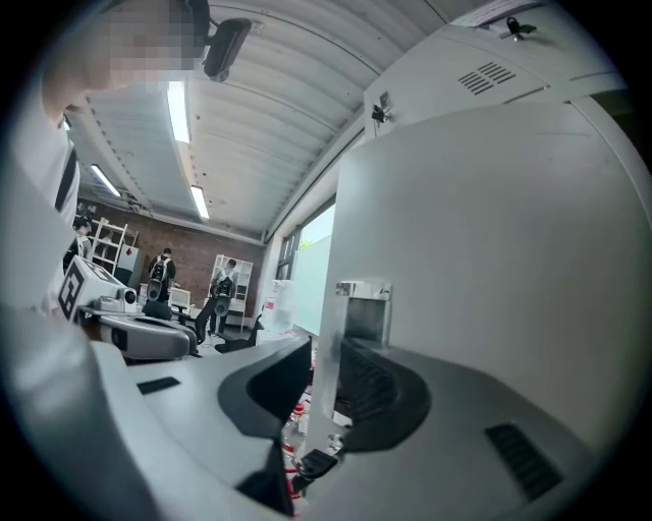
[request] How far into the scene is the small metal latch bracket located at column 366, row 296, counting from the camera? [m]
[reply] 0.103 meters
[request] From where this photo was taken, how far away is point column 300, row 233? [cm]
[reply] 299.6 centimeters
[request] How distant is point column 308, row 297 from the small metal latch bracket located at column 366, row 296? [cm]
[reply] 204.5 centimeters
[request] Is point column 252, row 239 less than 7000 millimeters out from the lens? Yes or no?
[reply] yes
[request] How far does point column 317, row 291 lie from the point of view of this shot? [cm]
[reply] 190.7 centimeters
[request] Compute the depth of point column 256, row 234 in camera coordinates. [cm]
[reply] 420.2 centimeters
